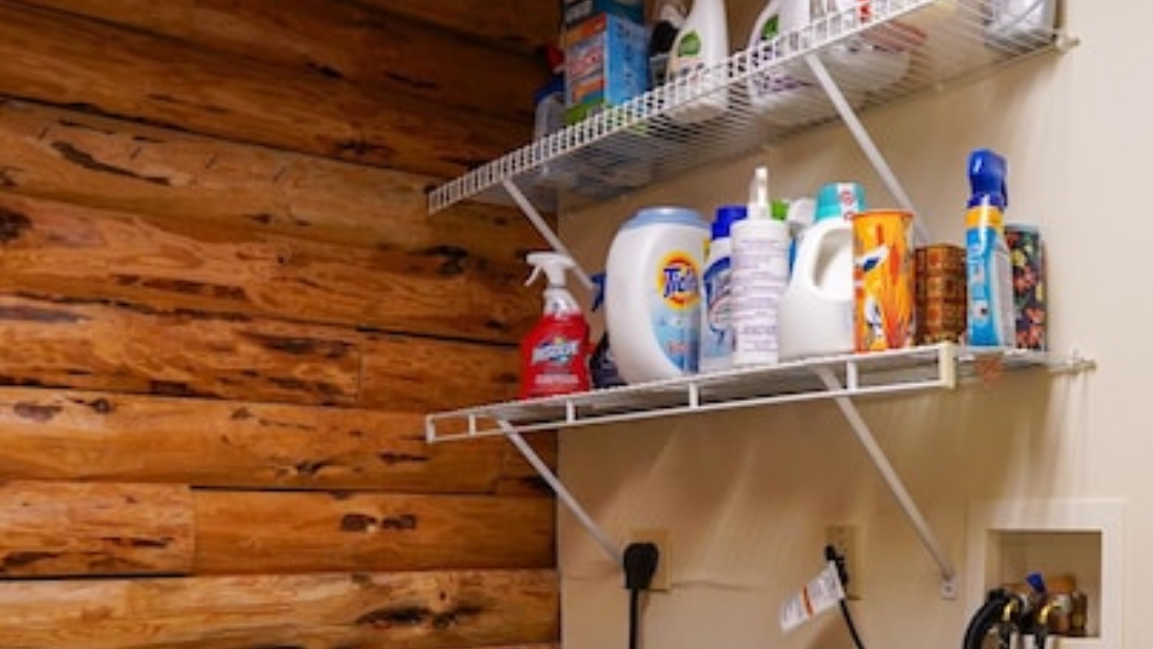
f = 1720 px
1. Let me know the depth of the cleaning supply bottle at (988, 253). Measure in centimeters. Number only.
187.2
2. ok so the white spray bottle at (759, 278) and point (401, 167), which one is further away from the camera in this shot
point (401, 167)
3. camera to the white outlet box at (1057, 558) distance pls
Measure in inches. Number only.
82.7
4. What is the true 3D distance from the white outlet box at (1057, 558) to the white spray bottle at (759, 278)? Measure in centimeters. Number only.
49.6
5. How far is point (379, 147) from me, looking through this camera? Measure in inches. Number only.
105.1
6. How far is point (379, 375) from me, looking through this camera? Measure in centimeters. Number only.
266.7
